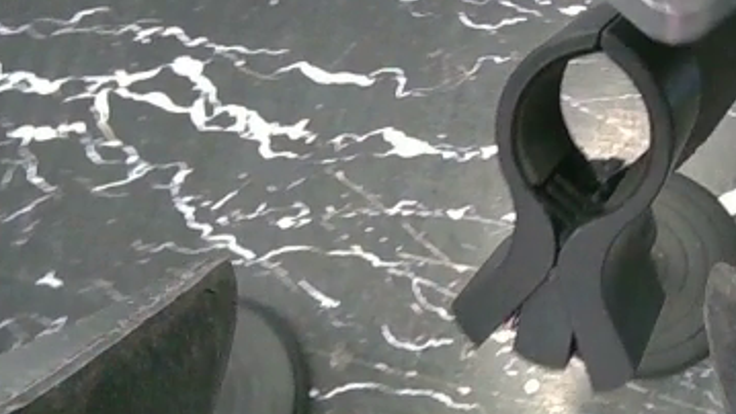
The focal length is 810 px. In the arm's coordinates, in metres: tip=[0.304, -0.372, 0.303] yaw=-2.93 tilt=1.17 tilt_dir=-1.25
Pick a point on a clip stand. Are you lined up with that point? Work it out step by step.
Clip stand: pixel (601, 269)
Where the gripper would land if lowered straight down: (534, 326)
Error right in the image ≈ 0.020 m
Error up in the image ≈ 0.012 m
Image right, in the arm's axes = (cos(yaw), sin(yaw)) = (cos(-2.93), sin(-2.93)) = (-0.978, -0.210)
Image up, in the arm's axes = (-sin(yaw), cos(yaw)) = (0.210, -0.978)
Move = error right × image right + error up × image up = 0.020 × (-0.978, -0.210) + 0.012 × (0.210, -0.978) = (-0.017, -0.016) m
Goal = tip + move = (0.304, -0.372) + (-0.017, -0.016) = (0.287, -0.388) m
Distance to move = √((-0.017)² + (-0.016)²) = 0.023 m
Lined up (within 0.02 m)? 0.023 ≥ 0.02, so no
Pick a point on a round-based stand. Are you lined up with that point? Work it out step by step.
Round-based stand: pixel (263, 398)
Where the gripper would land if lowered straight down: (534, 326)
Error right in the image ≈ -0.181 m
Error up in the image ≈ -0.014 m
Image right, in the arm's axes = (cos(yaw), sin(yaw)) = (cos(-2.93), sin(-2.93)) = (-0.978, -0.210)
Image up, in the arm's axes = (-sin(yaw), cos(yaw)) = (0.210, -0.978)
Move = error right × image right + error up × image up = -0.181 × (-0.978, -0.210) + (-0.014) × (0.210, -0.978) = (0.174, 0.052) m
Goal = tip + move = (0.304, -0.372) + (0.174, 0.052) = (0.478, -0.320) m
Distance to move = √(0.174² + 0.052²) = 0.182 m
Lined up (within 0.02 m)? 0.182 ≥ 0.02, so no
